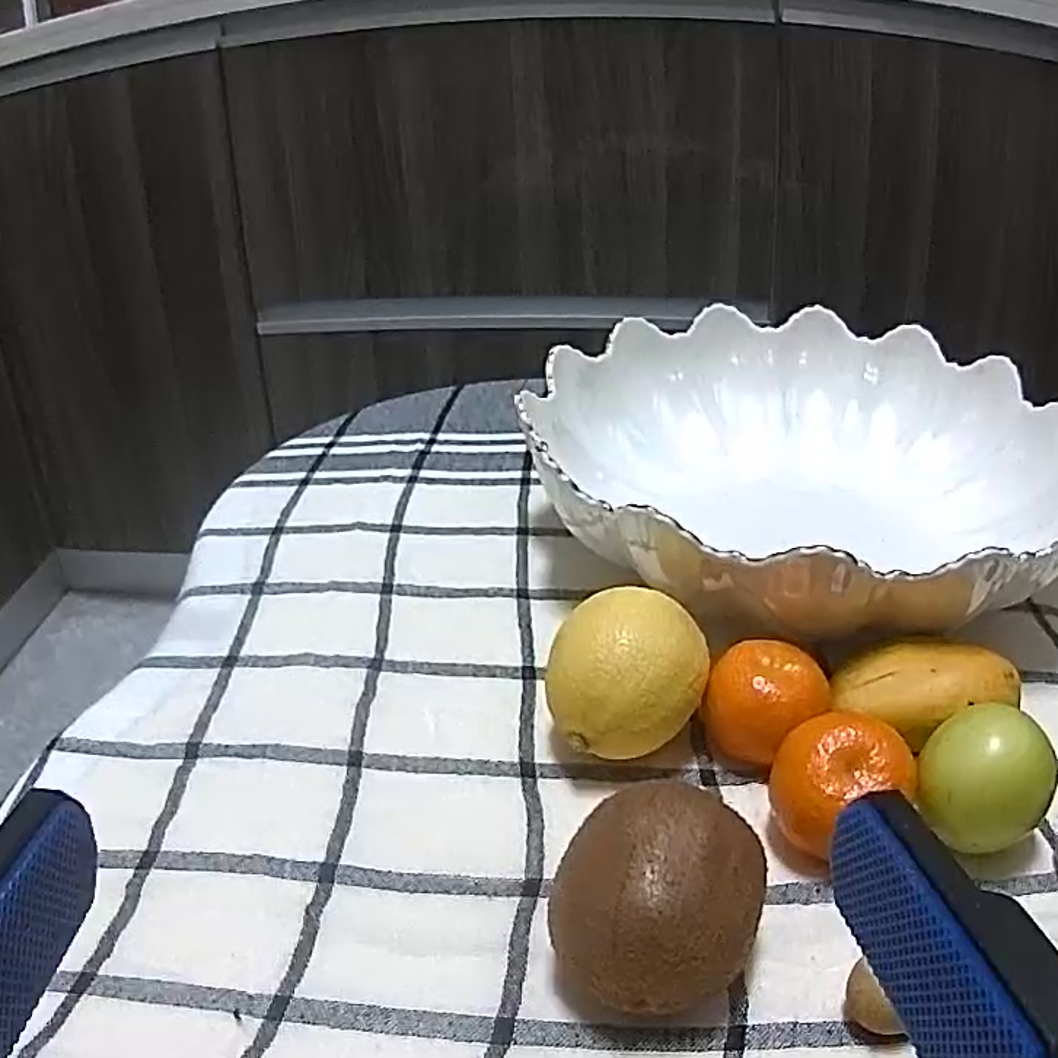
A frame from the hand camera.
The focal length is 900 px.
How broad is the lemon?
5.3 centimetres

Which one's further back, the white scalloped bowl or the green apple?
The white scalloped bowl

